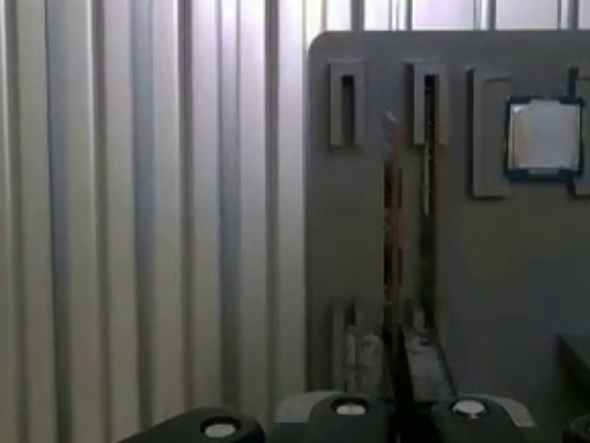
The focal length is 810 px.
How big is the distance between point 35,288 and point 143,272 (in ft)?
0.169

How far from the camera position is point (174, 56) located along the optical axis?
36.8 centimetres

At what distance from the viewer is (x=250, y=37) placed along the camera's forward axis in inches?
14.41

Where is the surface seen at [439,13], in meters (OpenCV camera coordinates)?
(0.067, -0.096, 0.361)

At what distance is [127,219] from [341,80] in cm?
12.1

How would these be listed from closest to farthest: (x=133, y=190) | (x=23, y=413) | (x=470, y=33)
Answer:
(x=470, y=33) < (x=133, y=190) < (x=23, y=413)

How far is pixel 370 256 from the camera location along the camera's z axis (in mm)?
378

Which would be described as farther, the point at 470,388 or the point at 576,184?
the point at 470,388

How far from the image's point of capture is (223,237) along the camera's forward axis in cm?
38.6

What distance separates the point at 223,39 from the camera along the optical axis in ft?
1.202

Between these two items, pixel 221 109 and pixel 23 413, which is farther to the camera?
pixel 23 413

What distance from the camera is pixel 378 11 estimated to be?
0.362m

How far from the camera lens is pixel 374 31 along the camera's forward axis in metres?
0.357

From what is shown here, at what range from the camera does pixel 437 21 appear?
14.24 inches

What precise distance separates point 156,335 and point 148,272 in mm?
31

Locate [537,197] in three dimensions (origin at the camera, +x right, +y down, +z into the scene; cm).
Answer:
(11.2, -1.1, 36.9)

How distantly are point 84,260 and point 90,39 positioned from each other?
0.103 meters

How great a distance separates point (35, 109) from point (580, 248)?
0.261 metres

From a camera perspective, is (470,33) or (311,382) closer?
(470,33)

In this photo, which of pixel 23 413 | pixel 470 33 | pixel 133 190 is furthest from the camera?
pixel 23 413

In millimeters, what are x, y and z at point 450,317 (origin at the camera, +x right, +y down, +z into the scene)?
(72, 44, 380)

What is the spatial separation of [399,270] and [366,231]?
2.3cm

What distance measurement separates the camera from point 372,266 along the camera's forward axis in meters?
0.378
